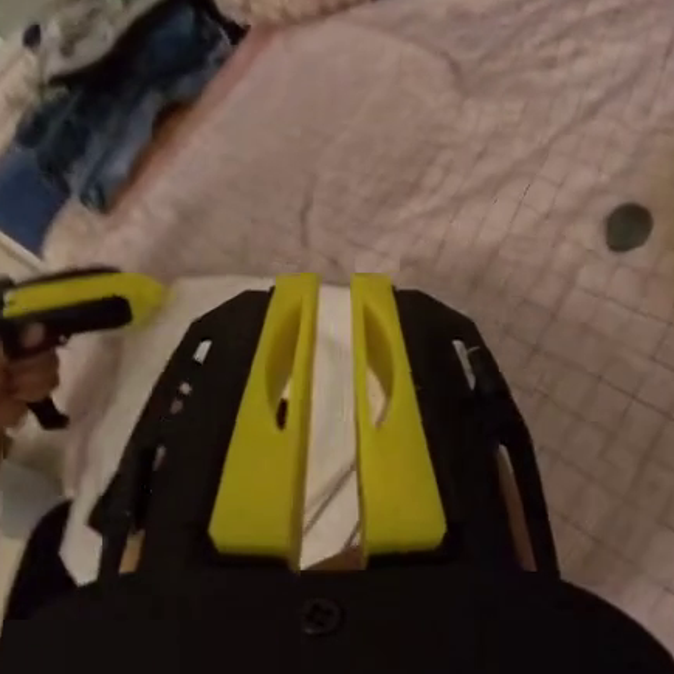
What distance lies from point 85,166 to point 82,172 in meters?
0.016

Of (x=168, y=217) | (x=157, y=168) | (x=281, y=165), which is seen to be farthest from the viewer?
(x=157, y=168)

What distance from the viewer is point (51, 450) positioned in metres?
1.953

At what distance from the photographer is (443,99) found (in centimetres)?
40.7

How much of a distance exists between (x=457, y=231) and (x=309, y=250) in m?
0.154

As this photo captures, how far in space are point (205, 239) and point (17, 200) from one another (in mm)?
1012

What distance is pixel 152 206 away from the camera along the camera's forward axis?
0.733 meters

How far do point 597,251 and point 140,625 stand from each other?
30.5 cm

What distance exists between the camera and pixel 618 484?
200mm

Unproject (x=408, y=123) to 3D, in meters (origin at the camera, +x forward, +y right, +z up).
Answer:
(0.425, 0.075, 0.226)

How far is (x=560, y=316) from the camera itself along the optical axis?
10.18 inches

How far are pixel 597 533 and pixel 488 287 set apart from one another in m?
0.177

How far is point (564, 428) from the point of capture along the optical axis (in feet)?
0.758

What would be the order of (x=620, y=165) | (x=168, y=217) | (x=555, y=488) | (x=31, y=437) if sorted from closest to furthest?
(x=555, y=488), (x=620, y=165), (x=168, y=217), (x=31, y=437)

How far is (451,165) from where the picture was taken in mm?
366

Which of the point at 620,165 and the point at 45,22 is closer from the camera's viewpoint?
the point at 620,165

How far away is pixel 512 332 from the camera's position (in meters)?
0.275

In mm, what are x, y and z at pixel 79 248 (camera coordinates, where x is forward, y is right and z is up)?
(933, -617, 196)

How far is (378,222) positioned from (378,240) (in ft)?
0.074

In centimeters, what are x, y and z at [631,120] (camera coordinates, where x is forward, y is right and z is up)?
(27.4, 23.7, 16.9)

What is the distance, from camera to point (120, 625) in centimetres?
4.8

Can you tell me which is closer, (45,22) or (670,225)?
(670,225)

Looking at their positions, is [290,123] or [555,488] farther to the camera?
[290,123]
